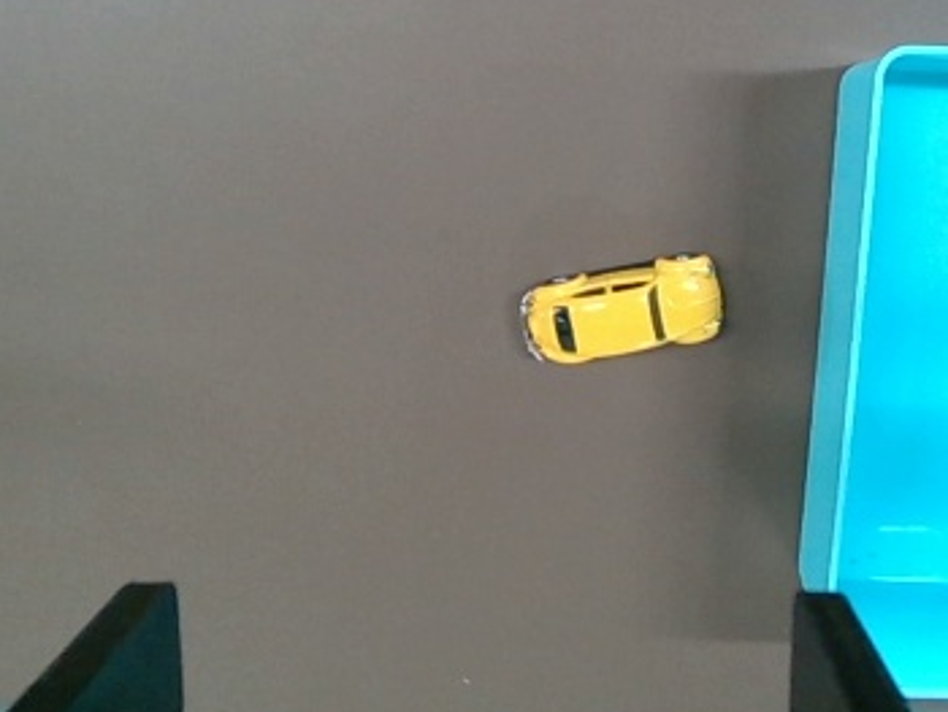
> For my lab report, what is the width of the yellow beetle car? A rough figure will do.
The real-world width of the yellow beetle car is close to 5 centimeters.
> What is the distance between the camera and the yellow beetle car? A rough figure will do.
As far as I can tell, the yellow beetle car is 56 centimeters from the camera.
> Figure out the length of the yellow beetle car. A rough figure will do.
End to end, the yellow beetle car spans about 11 centimeters.
